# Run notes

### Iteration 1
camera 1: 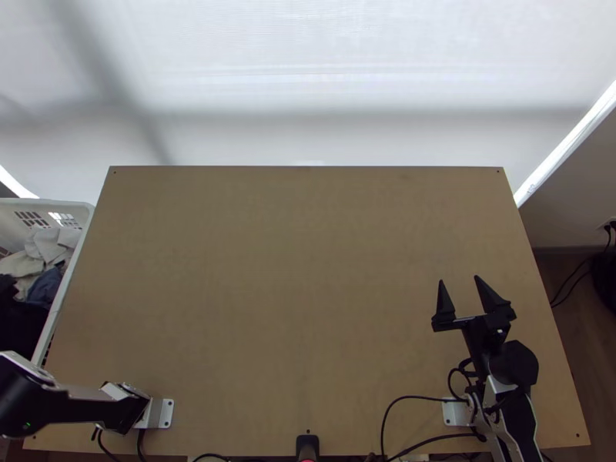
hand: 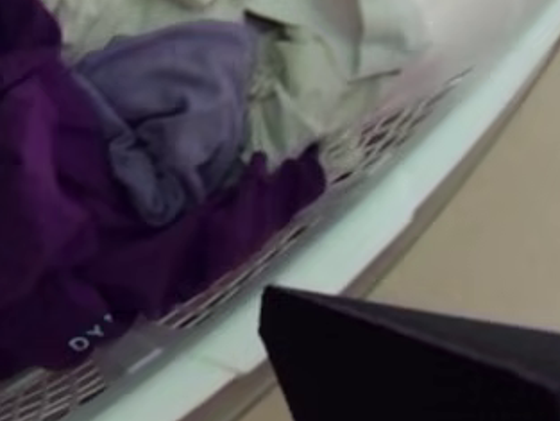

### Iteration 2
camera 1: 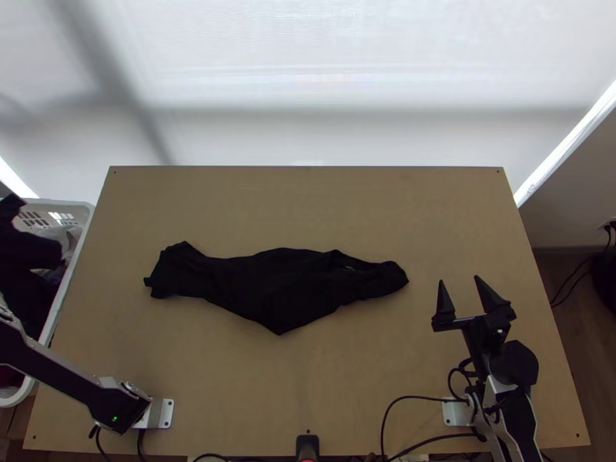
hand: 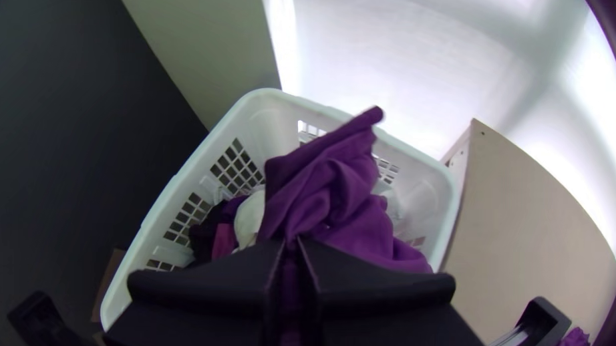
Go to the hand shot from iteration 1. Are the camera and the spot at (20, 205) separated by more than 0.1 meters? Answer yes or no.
Yes

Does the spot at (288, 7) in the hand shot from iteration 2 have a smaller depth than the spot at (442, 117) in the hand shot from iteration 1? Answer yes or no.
No

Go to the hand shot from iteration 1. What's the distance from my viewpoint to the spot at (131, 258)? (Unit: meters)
0.32 meters

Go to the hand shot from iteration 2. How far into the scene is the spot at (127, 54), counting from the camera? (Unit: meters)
0.54 meters

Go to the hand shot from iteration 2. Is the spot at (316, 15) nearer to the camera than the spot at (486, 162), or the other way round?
The spot at (486, 162)

